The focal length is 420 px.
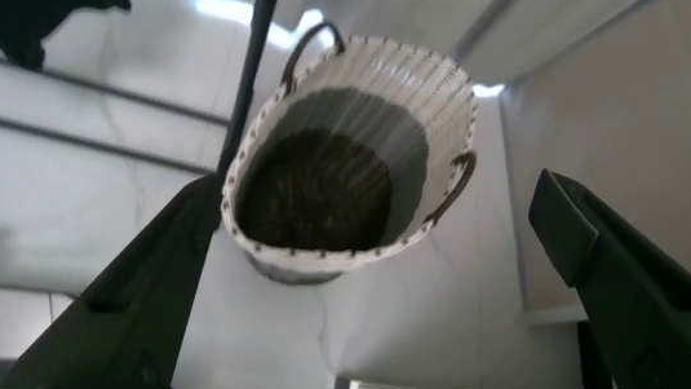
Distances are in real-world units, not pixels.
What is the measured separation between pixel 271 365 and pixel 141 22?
879 millimetres

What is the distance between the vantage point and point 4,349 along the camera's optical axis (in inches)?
21.58

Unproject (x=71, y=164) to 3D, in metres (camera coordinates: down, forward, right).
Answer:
(-0.063, 0.874, -0.579)

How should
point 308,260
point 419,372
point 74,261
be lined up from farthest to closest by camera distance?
point 419,372 > point 74,261 > point 308,260

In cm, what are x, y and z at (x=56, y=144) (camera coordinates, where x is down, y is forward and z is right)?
(-10.7, 87.4, -61.2)

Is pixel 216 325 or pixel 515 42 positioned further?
pixel 515 42

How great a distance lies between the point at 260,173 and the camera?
0.96 meters

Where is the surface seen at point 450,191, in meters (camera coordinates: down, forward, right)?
(-0.004, 0.621, 0.155)

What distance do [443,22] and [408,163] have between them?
433mm

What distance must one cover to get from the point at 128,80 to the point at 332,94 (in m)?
0.51

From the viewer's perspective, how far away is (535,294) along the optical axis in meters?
1.18

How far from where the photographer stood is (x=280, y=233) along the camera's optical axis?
1.00m

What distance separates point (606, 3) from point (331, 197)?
88.7 cm

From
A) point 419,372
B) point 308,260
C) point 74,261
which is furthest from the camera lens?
point 419,372

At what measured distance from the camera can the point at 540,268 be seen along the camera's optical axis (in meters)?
1.18

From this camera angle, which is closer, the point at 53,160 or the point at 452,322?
the point at 53,160

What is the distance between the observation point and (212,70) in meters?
1.07

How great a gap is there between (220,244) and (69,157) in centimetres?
36.5

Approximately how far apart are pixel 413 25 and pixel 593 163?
60.8cm

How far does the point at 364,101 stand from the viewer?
878mm

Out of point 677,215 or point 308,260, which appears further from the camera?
point 677,215

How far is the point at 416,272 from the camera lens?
1105mm

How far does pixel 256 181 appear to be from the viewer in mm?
964
